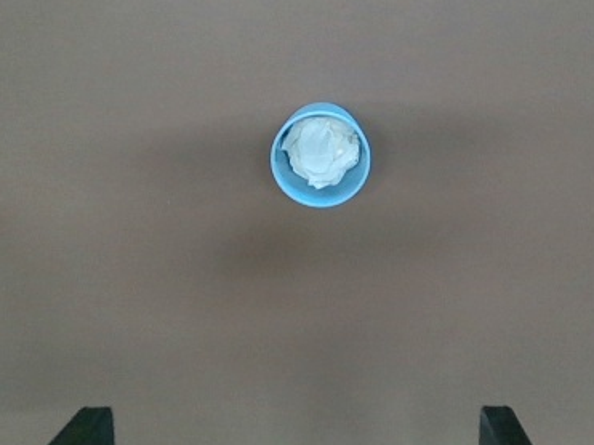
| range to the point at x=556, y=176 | 59 cm |
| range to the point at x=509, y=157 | 59 cm |
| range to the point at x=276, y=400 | 70 cm |
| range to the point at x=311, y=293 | 65 cm |
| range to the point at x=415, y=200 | 61 cm |
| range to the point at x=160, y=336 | 67 cm |
